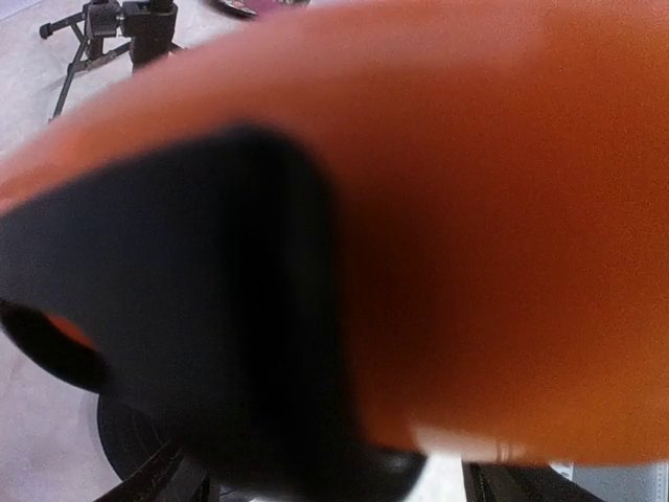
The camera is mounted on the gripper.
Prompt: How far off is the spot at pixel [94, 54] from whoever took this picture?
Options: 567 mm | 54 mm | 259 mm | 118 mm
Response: 259 mm

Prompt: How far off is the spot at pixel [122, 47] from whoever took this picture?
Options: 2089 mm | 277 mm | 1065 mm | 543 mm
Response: 277 mm

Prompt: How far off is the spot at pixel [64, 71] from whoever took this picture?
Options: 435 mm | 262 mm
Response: 262 mm

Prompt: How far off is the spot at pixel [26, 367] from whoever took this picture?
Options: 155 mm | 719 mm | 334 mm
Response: 155 mm

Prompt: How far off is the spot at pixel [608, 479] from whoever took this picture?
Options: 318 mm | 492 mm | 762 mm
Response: 318 mm

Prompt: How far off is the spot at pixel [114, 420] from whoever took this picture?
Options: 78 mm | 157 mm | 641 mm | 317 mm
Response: 157 mm

